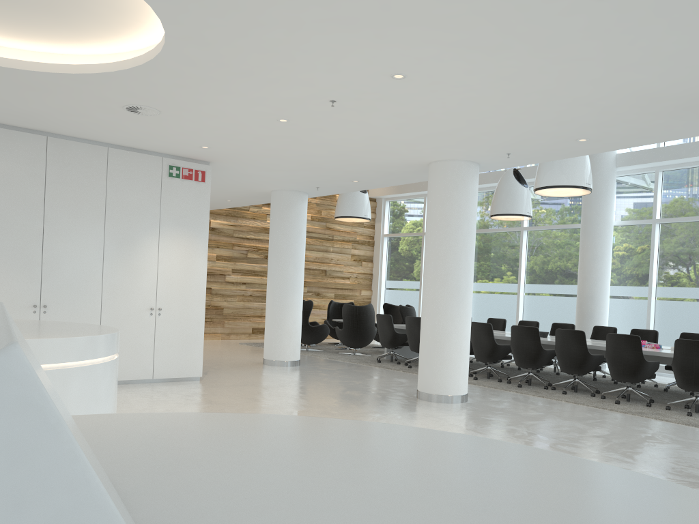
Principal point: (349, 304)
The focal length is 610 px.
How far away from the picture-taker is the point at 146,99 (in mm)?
5820

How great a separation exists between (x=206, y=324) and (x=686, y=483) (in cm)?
1229

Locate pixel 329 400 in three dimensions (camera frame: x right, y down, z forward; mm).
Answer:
(-249, 1199, 7486)

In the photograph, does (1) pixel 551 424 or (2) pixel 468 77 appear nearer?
(2) pixel 468 77

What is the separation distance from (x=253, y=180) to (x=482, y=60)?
5946 millimetres

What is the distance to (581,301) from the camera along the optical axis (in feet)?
42.6

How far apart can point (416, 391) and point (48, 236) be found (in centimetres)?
516

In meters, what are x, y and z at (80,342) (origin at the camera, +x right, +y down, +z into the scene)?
(-1.64, 0.23, 3.70)

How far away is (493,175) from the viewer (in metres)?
15.2

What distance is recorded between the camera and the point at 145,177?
8.00 meters

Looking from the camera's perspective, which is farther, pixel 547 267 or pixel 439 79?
pixel 547 267

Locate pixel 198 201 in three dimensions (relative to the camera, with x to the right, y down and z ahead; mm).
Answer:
(-2104, -1431, 8462)

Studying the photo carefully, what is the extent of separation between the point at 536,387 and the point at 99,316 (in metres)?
6.45

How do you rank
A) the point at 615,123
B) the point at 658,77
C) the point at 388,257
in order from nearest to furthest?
the point at 658,77
the point at 615,123
the point at 388,257

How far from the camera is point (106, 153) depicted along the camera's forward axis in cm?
769

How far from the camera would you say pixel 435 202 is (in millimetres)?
7796

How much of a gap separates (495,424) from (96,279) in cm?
518

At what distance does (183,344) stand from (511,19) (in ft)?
20.2

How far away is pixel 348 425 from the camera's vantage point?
1573 millimetres

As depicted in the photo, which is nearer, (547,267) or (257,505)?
(257,505)

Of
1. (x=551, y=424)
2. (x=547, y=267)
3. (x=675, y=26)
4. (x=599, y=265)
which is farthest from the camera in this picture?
(x=547, y=267)

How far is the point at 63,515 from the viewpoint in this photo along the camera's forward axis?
0.31 meters

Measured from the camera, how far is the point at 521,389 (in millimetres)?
9226
